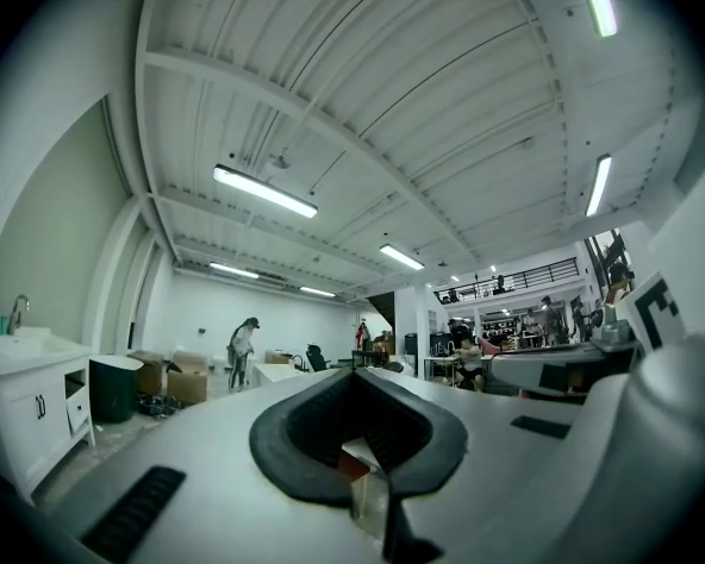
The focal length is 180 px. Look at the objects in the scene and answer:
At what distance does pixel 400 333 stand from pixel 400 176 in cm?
390.9

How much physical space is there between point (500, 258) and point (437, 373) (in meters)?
2.92

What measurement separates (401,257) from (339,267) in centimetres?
169.9

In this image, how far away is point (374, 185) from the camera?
1.94 m

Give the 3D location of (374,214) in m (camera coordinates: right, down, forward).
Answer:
(0.315, -0.963, 2.457)

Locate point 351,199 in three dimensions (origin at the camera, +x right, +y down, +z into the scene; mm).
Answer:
(-7, -1069, 2185)

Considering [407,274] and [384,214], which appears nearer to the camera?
[384,214]

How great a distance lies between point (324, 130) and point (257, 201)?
1420 millimetres

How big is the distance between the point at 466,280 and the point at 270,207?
643.8cm

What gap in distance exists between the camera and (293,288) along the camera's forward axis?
4847mm

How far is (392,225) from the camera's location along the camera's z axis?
2.68 m

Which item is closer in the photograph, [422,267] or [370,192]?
[370,192]

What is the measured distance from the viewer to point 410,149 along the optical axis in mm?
1462

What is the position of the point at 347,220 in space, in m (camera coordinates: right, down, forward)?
(-0.080, -0.926, 2.614)

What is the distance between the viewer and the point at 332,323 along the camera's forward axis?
536.5 cm

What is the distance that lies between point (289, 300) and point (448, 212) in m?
4.34

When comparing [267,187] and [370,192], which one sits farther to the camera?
[370,192]

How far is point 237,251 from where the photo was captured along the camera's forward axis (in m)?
3.42

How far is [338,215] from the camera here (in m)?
2.51

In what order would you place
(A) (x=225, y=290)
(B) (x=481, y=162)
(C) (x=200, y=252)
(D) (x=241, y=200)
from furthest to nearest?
(A) (x=225, y=290), (C) (x=200, y=252), (D) (x=241, y=200), (B) (x=481, y=162)

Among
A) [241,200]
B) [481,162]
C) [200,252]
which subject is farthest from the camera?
[200,252]

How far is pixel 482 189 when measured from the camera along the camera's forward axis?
181.1 cm

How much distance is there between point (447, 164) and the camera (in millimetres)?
1575
